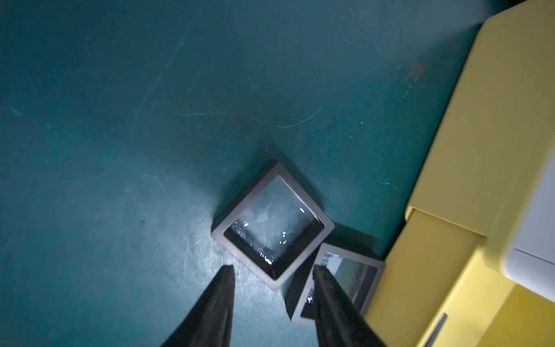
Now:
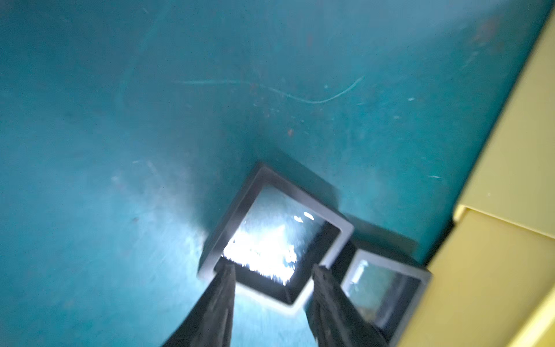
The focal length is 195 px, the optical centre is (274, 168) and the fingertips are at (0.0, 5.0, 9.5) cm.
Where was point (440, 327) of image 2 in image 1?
[393, 307]
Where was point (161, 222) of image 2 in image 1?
[163, 224]
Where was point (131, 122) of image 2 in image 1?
[141, 146]
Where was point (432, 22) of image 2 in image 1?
[374, 65]
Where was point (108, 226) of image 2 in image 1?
[120, 227]
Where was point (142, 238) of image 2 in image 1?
[148, 237]
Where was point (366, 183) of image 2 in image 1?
[330, 190]
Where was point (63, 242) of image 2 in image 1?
[82, 242]
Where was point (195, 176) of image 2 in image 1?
[191, 186]
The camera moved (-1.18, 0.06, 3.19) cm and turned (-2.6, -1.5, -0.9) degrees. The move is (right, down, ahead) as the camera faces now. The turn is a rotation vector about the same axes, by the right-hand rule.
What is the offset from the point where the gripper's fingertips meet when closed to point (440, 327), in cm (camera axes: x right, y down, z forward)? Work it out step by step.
Match in image 1: (393, 307)
Lens distortion: small
With the camera's turn undone = (393, 307) rotated by (2.6, 1.5, 0.9) degrees = (394, 298)
Parallax in x = 394 - 440 = -46 px
Pixels from centre = 394 - 274 = 120 px
Depth = (focal length · move right - pixels from centre · move ahead) / parallax = (195 · (-1.18) - 120 · 3.19) / (-46) = (-230.1 - 382.8) / (-46) = -612.9 / (-46) = 13.3 cm
Right of the camera ≈ 11.4 cm
Down from the camera ≈ 10.2 cm
From the fingertips = (right, down, depth) - fingertips = (11.4, 10.2, 13.3) - (0.0, 5.0, 9.5) = (11.4, 5.2, 3.8) cm
If I closed now, would that point be between the fingertips? no
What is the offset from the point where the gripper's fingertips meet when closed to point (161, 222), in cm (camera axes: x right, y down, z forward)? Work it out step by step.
Match in image 1: (163, 224)
Lens distortion: small, but non-square pixels can throw off triangulation
Depth by eye ≈ 11.5 cm
Right of the camera ≈ -6.7 cm
Down from the camera ≈ 3.0 cm
From the fingertips = (right, down, depth) - fingertips = (-6.7, 3.0, 11.5) - (0.0, 5.0, 9.5) = (-6.7, -2.0, 2.0) cm
If I closed now, would that point be between the fingertips? no
